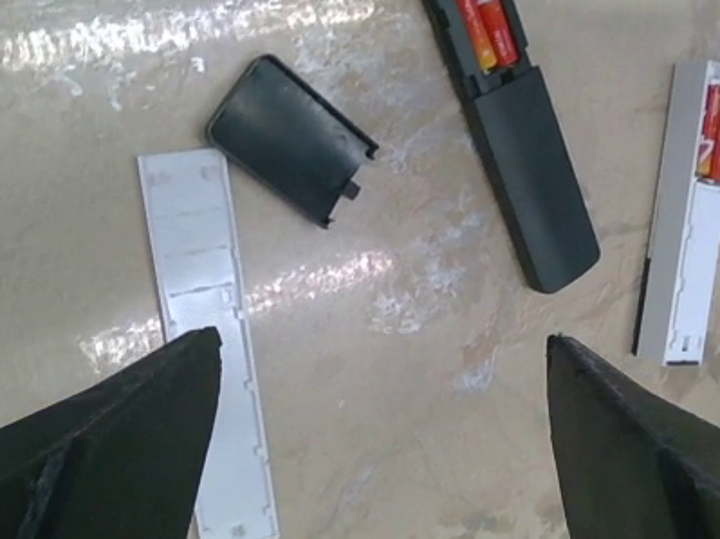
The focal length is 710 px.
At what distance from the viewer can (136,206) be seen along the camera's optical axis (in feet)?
0.780

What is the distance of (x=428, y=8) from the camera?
0.271 m

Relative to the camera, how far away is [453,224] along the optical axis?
0.294 meters

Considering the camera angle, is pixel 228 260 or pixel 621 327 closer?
pixel 228 260

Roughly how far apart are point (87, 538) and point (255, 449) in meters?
0.178

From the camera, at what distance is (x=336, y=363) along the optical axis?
0.280 meters

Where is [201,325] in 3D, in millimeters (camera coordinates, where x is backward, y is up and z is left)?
(-252, -19, 55)

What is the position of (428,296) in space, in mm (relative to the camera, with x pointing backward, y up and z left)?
(-294, -11, -29)

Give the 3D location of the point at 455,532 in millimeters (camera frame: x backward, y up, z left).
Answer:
(-320, -119, -44)

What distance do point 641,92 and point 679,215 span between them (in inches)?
2.47

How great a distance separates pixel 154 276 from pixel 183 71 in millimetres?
70

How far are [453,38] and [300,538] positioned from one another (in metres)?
0.205

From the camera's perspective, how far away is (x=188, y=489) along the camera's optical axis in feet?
0.433

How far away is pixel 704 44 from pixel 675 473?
33.3cm

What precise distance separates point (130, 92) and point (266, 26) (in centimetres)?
5.2

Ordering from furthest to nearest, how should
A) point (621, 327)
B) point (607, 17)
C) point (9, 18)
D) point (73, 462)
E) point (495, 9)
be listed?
point (621, 327) → point (607, 17) → point (495, 9) → point (9, 18) → point (73, 462)

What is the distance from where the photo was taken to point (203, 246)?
0.814 feet

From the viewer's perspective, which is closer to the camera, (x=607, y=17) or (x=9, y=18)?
(x=9, y=18)

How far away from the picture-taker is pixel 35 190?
0.737 feet

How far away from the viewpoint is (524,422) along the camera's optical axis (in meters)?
0.328

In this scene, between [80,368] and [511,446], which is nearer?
[80,368]

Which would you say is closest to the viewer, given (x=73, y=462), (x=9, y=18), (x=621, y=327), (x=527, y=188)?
(x=73, y=462)

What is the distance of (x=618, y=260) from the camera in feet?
1.114
